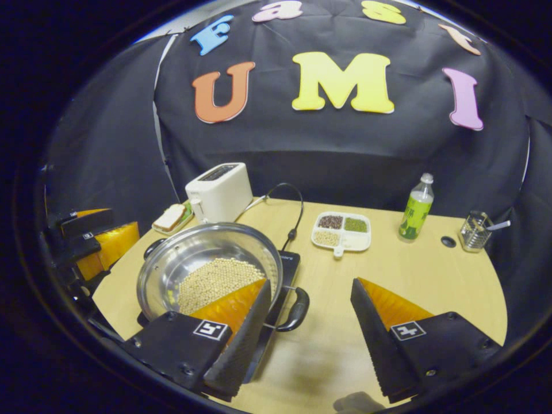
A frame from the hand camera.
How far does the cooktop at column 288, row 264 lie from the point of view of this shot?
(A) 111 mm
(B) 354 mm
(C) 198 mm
B
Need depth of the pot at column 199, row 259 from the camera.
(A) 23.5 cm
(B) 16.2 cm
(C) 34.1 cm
C
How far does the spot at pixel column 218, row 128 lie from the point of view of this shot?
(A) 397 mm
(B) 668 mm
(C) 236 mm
B
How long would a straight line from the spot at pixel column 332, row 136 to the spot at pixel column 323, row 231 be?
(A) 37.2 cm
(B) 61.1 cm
A
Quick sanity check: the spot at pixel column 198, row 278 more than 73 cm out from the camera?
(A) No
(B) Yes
A
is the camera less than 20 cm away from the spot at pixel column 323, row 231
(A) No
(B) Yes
A
